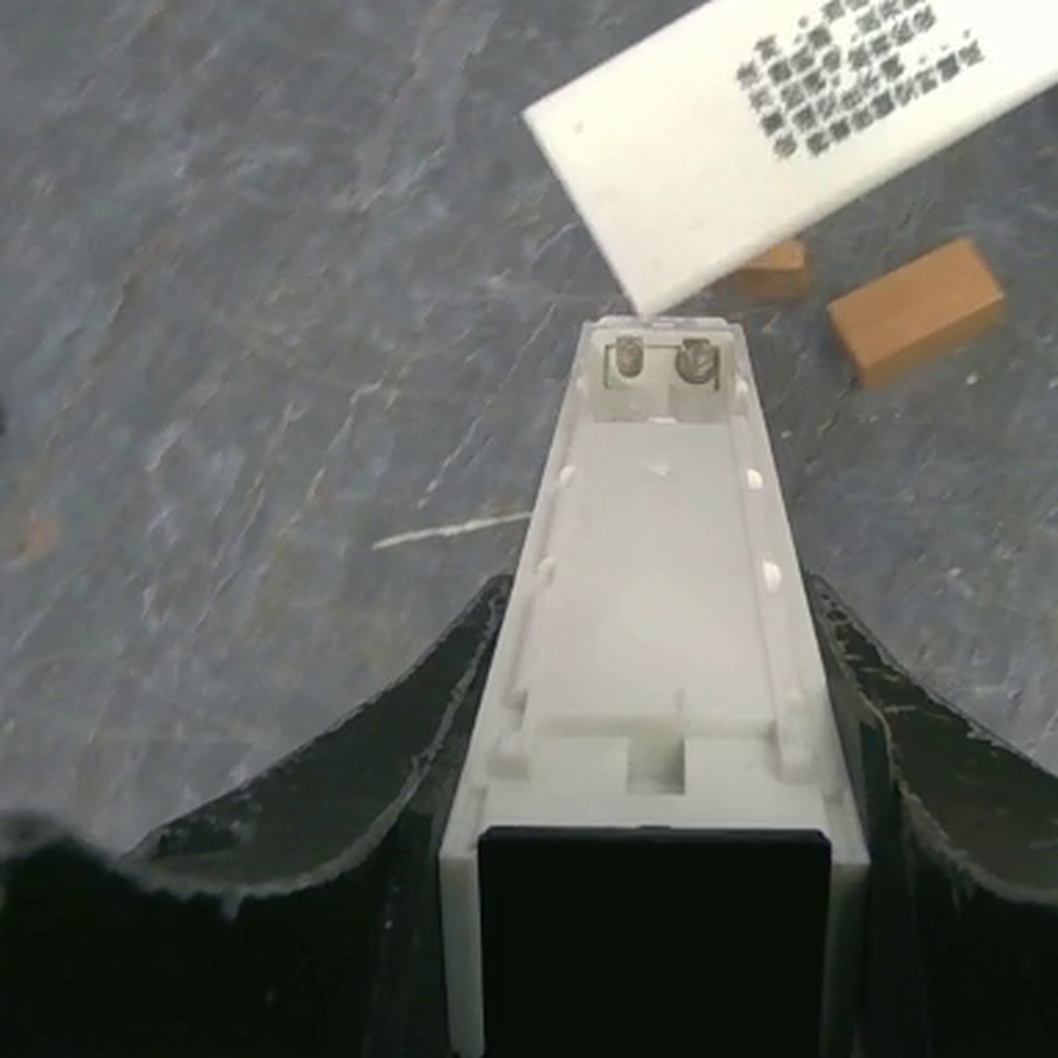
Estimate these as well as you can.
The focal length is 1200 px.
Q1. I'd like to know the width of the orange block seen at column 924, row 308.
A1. about 0.031 meters

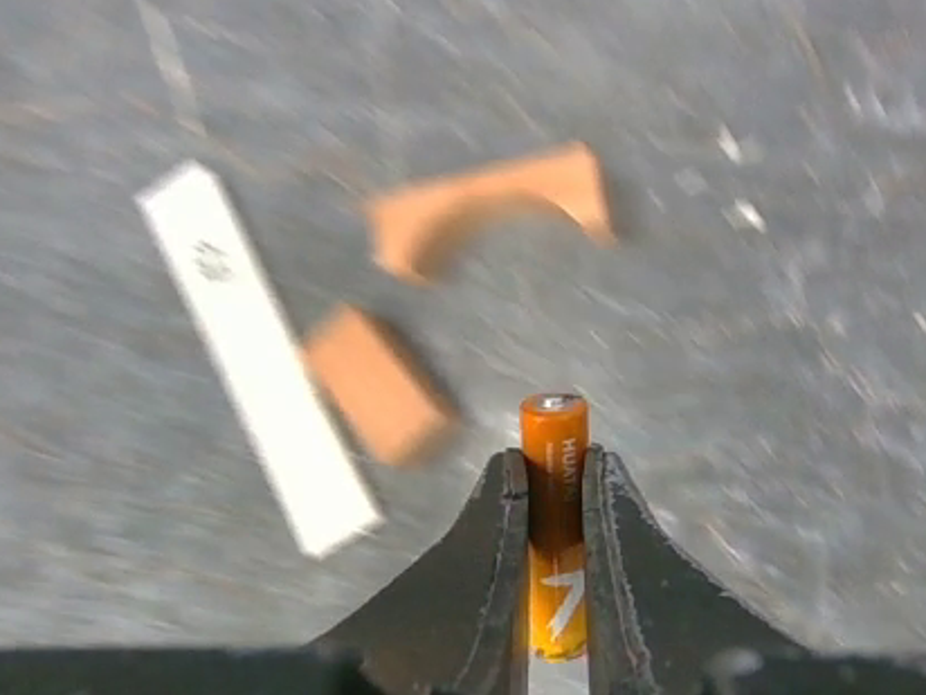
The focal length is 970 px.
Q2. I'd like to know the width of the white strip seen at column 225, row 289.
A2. about 0.029 meters

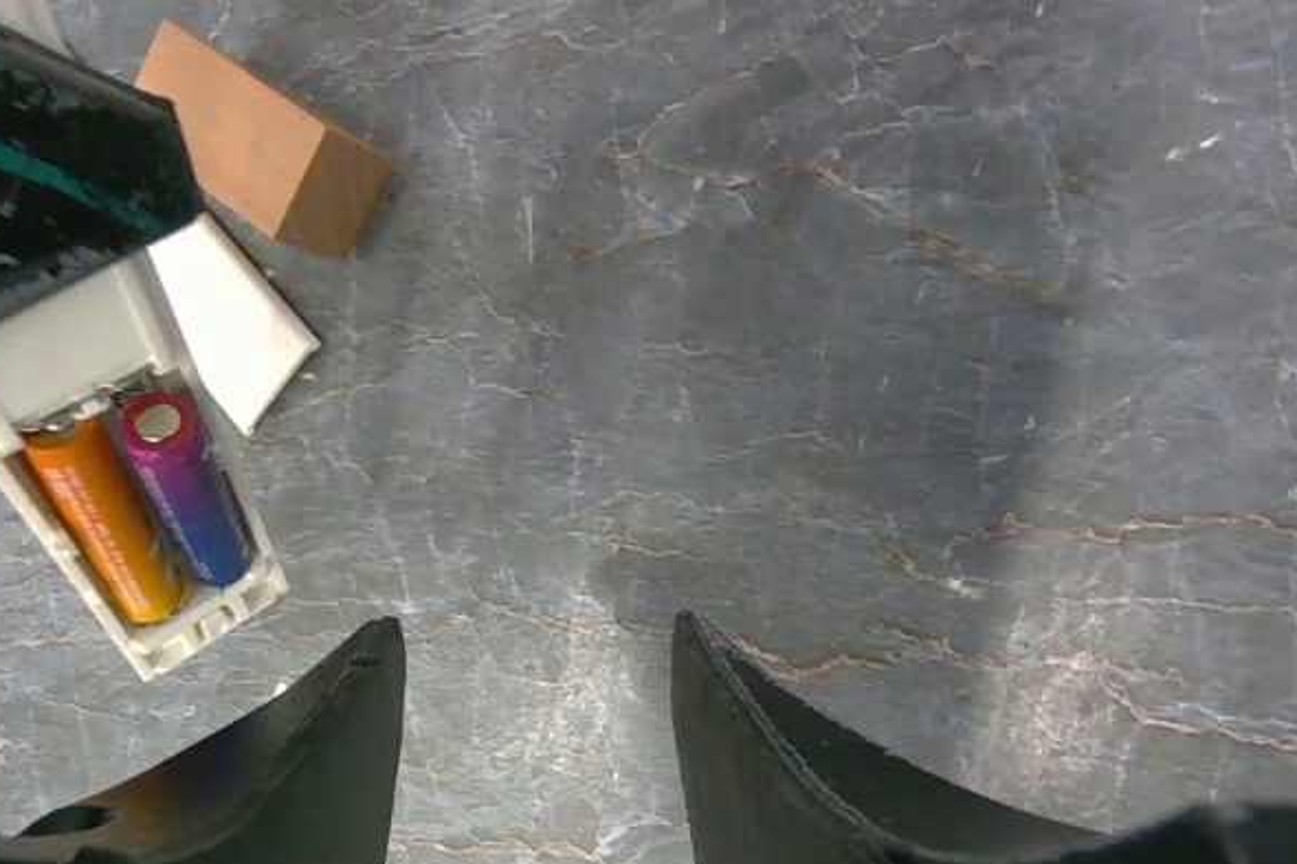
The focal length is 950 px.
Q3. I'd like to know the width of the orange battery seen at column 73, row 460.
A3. about 0.010 meters

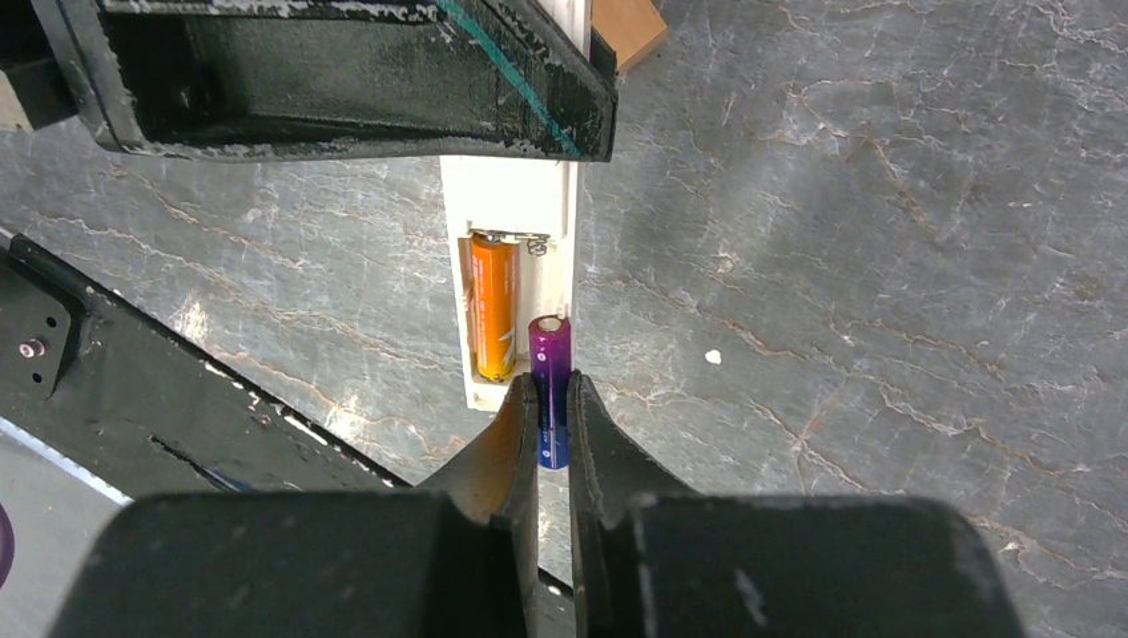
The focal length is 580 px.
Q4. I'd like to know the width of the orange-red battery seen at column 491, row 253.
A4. about 0.010 meters

